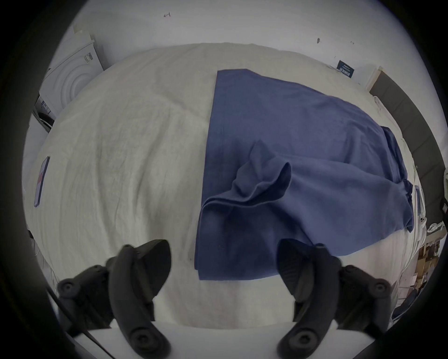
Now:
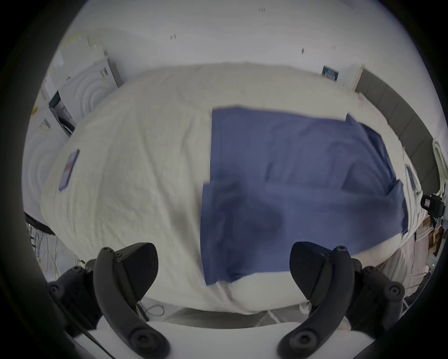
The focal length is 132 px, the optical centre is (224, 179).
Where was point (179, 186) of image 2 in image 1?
hidden
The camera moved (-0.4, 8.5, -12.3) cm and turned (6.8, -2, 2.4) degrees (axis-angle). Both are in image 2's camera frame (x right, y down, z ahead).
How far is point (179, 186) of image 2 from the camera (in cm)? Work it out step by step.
Match in image 1: hidden, so can't triangulate
Depth by eye ≈ 21.9 cm
